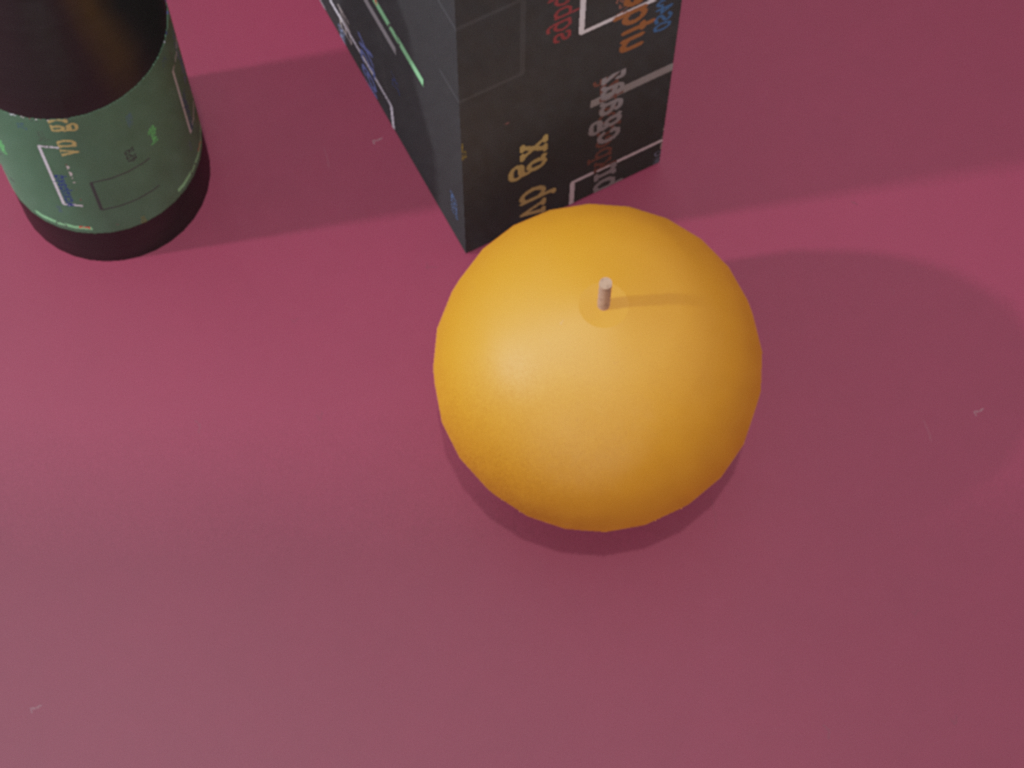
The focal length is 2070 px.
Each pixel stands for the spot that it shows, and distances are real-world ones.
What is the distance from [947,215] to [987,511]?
0.074 metres

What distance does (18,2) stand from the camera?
39.8 centimetres

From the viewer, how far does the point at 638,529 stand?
0.459 m

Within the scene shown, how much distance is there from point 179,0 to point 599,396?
0.571 feet

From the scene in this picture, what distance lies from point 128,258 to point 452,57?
0.115m

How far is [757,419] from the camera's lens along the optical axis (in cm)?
46.9

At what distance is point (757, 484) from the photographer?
0.463 meters

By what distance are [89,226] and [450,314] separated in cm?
9.4

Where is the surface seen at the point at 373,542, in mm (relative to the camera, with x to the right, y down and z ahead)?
(-31, 35, 458)

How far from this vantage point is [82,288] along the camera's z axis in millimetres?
482

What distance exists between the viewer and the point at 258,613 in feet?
1.483

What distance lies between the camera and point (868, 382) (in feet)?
1.551

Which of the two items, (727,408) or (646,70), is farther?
(646,70)

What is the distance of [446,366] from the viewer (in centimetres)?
42.5

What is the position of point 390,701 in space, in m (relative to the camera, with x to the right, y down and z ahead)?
(-0.026, 0.068, 0.445)

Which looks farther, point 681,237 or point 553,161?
point 553,161

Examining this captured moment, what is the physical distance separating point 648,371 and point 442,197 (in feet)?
0.307

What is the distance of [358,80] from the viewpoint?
503 millimetres

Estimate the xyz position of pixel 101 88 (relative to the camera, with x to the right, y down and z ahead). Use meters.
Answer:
(-0.083, -0.060, 0.418)

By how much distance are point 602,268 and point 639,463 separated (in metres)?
0.040

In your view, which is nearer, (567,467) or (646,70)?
(567,467)
